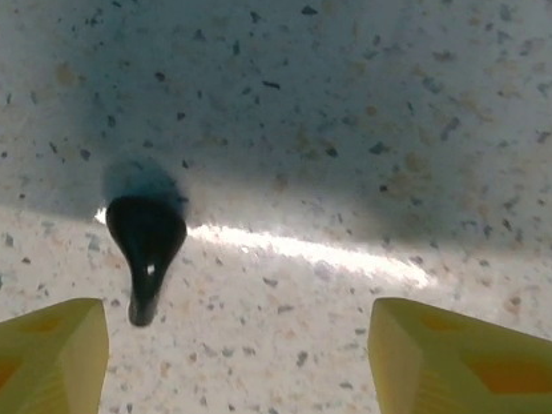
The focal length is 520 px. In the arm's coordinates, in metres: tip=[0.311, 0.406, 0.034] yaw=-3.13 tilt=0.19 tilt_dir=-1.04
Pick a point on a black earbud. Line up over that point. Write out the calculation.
Black earbud: pixel (145, 238)
Where the gripper would land: (245, 264)
Error right in the picture ~ -0.020 m
Error up in the picture ~ 0.010 m
Picture right, in the arm's axes = (cos(yaw), sin(yaw)) = (cos(-3.13), sin(-3.13)) = (-1.000, -0.012)
Picture up, in the arm's axes = (-sin(yaw), cos(yaw)) = (0.012, -1.000)
Move = error right * picture right + error up * picture up = -0.020 * (-1.000, -0.012) + 0.010 * (0.012, -1.000) = (0.020, -0.010) m
New position = tip + move = (0.311, 0.406) + (0.020, -0.010) = (0.331, 0.396) m
Distance to move = sqrt(0.020**2 + (-0.010)**2) = 0.022 m
Lined up already (within 0.02 m)? 0.022 >= 0.02, so no
